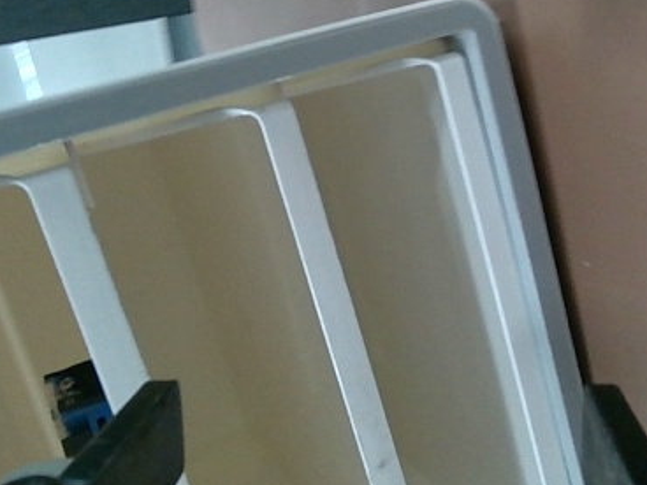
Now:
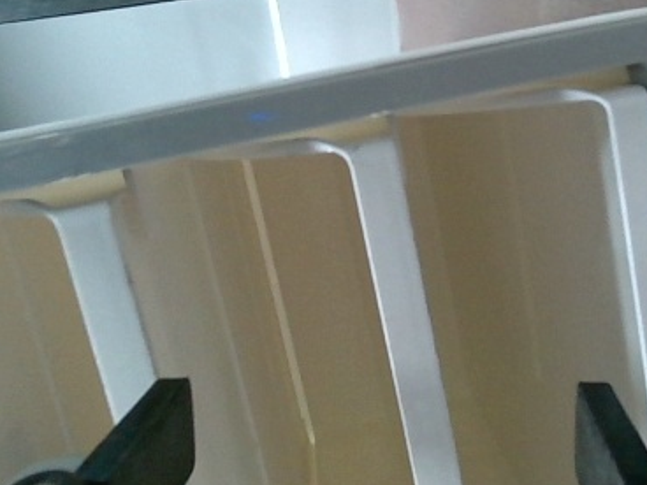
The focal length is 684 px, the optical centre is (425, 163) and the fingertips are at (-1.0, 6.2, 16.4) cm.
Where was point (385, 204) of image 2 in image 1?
[289, 152]
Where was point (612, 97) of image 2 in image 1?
[439, 60]
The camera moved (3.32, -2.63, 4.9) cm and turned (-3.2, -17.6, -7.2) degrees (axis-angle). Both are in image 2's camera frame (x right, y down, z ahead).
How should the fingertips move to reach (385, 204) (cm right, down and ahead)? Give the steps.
In image 1: (289, 152)
Lens distortion: small
With the camera's turn undone = (289, 152) rotated by (3.2, 17.6, 7.2) degrees = (505, 110)
Disparity in x = 505 − 385 = 120 px
Pixels from centre = 505 − 425 = 80 px
Depth = (focal length × move right − pixels from centre × move ahead) ÷ disparity = (684 × 3.32 − 80 × 4.9) ÷ 120 = (2270.88 − 392) ÷ 120 = 1878.88 ÷ 120 = 15.7 cm
Right of the camera = (x − centre x) × depth ÷ focal length = (385 − 425) × 15.7 ÷ 684 = -0.9 cm
Down from the camera = (y − centre y) × depth ÷ focal length = (204 − 163) × 15.7 ÷ 684 = 0.9 cm
Offset = (right, down, depth) − fingertips = (-0.9, 0.9, 15.7) − (-1.0, 6.2, 16.4) = (0.1, -5.3, -0.7) cm
Would the fingertips close on that exact spot? no
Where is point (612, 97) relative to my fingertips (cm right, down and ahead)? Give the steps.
In image 1: (439, 60)
Lens distortion: small
With the camera's turn undone = (439, 60) rotated by (3.2, 17.6, 7.2) degrees = (675, 30)
Disparity in y = 30 − 97 = -67 px
Pixels from centre = 30 − 163 = -133 px
Depth = (focal length × move down − pixels from centre × move ahead) ÷ disparity = (684 × (-2.63) − (-133) × 4.9) ÷ (-67) = (-1798.92 − (-651.7)) ÷ (-67) = -1147.22 ÷ (-67) = 17.1 cm
Right of the camera = (x − centre x) × depth ÷ focal length = (612 − 425) × 17.1 ÷ 684 = 4.7 cm
Down from the camera = (y − centre y) × depth ÷ focal length = (97 − 163) × 17.1 ÷ 684 = -1.7 cm
Offset = (right, down, depth) − fingertips = (4.7, -1.7, 17.1) − (-1.0, 6.2, 16.4) = (5.7, -7.9, 0.7) cm
Would the fingertips close on that exact spot? no
